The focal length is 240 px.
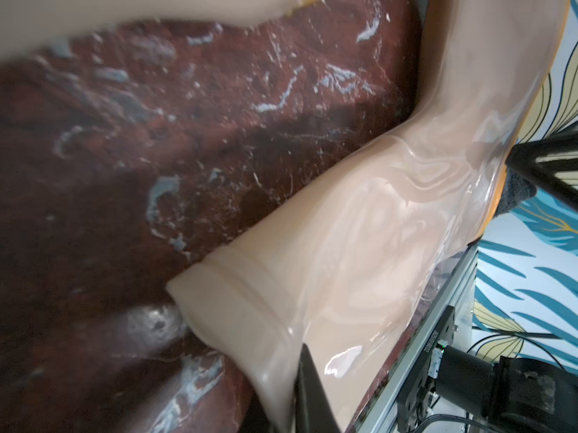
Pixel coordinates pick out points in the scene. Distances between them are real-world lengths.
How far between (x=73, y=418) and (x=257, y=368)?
59 mm

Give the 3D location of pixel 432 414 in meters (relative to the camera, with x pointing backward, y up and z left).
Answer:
(-0.329, -0.250, -0.193)

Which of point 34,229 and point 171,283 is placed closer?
point 34,229

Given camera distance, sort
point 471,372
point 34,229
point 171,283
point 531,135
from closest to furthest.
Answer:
point 34,229 < point 171,283 < point 471,372 < point 531,135

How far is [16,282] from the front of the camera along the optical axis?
0.062 metres

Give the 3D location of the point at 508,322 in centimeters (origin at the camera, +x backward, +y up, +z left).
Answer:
(-55.4, -22.5, -49.7)

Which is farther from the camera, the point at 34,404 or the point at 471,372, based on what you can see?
the point at 471,372

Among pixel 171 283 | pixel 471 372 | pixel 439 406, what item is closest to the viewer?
pixel 171 283

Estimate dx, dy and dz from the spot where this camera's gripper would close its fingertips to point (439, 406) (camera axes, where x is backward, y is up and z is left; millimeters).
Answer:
(-233, -189, -203)

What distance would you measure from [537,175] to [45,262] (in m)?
0.252

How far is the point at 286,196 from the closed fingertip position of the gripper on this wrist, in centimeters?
6.6

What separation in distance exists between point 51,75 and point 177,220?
0.049m

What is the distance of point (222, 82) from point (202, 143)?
0.024 m

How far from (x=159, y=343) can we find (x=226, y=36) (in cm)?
11.1

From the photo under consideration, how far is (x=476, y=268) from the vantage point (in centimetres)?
57.0

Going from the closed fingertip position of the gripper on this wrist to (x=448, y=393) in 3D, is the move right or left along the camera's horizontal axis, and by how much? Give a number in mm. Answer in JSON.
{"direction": "right", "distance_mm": 201}

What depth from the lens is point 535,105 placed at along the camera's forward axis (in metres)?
0.426

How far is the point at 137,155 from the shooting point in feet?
0.252

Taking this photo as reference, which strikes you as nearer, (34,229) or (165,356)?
(34,229)

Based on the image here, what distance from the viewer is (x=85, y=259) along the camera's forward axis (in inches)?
2.78

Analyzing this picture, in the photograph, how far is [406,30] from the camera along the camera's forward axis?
0.633 feet

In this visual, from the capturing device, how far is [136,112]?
0.248 ft

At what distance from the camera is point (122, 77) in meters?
0.072

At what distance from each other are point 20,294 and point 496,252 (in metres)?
0.703

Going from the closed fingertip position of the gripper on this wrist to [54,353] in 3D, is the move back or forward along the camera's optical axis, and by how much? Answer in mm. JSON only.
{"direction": "back", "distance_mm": 27}

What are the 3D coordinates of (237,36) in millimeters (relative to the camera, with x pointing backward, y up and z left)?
(-96, 67, 20)

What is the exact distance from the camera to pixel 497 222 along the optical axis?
0.515m
